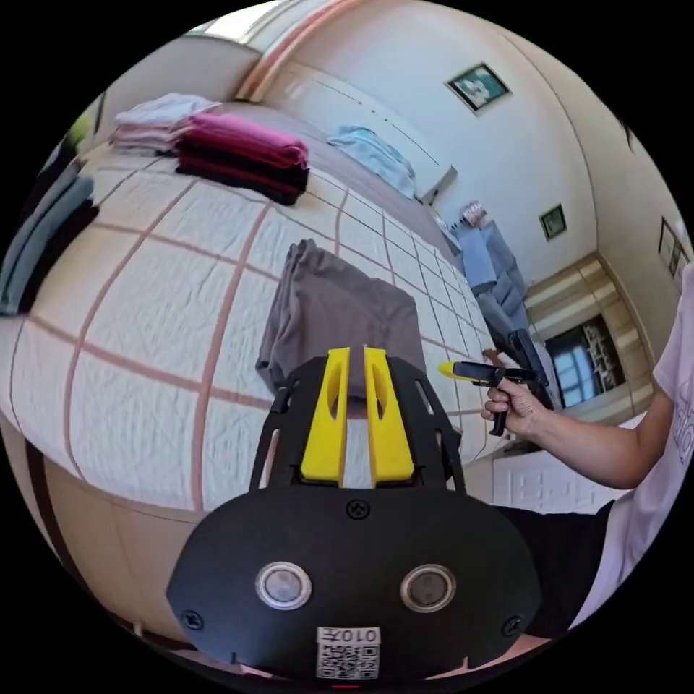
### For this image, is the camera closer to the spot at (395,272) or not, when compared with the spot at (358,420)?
No.

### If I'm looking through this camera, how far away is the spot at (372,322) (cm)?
38 centimetres.

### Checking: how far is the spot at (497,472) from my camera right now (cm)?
162 centimetres.

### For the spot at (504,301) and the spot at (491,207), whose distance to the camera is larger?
The spot at (504,301).

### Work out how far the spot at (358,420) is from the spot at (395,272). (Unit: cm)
44 centimetres.

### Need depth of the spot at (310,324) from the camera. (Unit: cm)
30 centimetres.

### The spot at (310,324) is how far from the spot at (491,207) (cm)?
277 centimetres.

